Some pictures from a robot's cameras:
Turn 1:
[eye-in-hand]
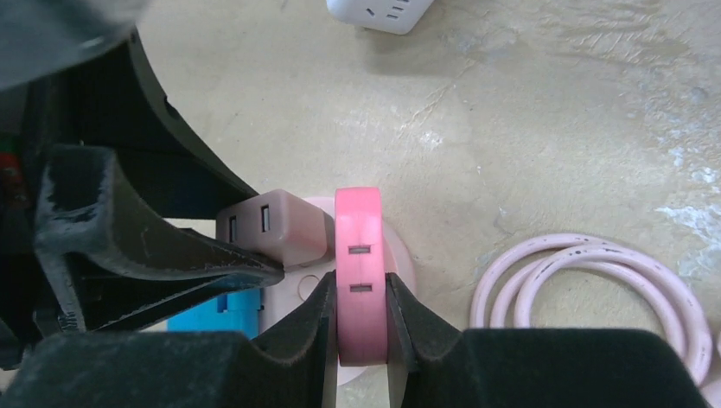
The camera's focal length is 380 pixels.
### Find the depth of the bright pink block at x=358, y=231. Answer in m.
0.127

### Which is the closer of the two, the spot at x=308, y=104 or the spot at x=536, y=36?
spot at x=536, y=36

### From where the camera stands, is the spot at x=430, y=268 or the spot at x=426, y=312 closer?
spot at x=426, y=312

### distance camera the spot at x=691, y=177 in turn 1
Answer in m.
0.170

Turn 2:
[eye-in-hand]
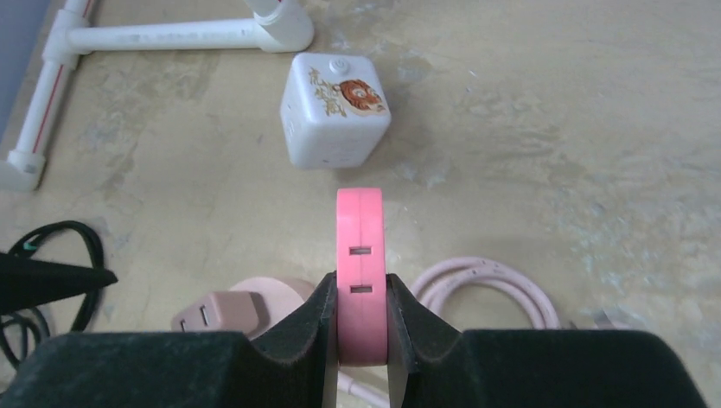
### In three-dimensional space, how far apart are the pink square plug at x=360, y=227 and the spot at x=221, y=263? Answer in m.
0.233

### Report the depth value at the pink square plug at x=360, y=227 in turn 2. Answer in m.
0.128

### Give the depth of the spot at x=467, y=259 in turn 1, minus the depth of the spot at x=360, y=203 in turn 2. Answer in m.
0.068

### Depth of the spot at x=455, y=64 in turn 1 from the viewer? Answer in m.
0.224

